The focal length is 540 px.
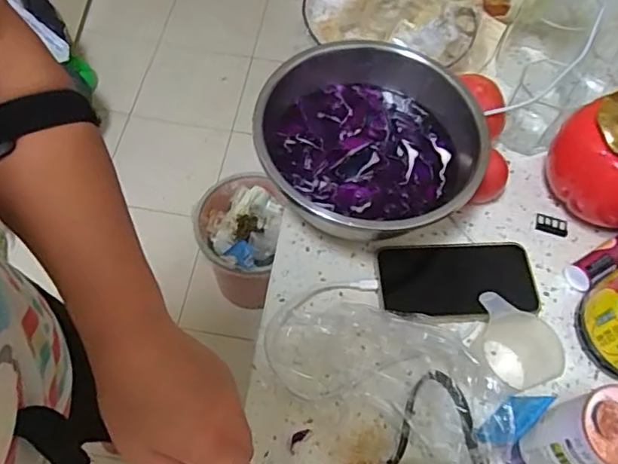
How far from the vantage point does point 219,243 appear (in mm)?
1110

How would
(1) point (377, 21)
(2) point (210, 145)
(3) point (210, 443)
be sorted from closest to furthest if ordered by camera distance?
(3) point (210, 443), (1) point (377, 21), (2) point (210, 145)

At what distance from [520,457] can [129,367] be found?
12.47 inches

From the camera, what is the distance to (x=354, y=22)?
25.05 inches

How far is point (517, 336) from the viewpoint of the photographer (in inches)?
19.59

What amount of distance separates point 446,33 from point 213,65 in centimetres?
118.0

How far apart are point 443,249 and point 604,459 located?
0.235 meters

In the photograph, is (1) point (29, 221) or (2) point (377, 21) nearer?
(1) point (29, 221)

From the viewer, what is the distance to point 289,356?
0.482 m

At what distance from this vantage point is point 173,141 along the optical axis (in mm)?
1564

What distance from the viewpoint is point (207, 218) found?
113.1 cm

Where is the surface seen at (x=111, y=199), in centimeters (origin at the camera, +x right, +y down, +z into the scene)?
(-12.1, -2.0, 33.2)

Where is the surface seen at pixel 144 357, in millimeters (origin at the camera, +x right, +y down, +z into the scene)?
(-93, 71, 305)

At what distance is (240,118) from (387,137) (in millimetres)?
1163

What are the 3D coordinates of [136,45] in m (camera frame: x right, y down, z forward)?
(-0.546, -0.591, 1.709)

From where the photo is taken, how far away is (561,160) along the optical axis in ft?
1.791

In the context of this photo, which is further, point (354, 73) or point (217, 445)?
point (354, 73)

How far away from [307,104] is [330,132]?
43 millimetres

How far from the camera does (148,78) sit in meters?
1.715

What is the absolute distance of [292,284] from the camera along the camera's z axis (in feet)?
1.681

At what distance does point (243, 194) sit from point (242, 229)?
0.094 metres

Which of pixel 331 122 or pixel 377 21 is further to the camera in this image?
pixel 377 21

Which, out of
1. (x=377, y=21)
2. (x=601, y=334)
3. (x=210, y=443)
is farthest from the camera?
(x=377, y=21)
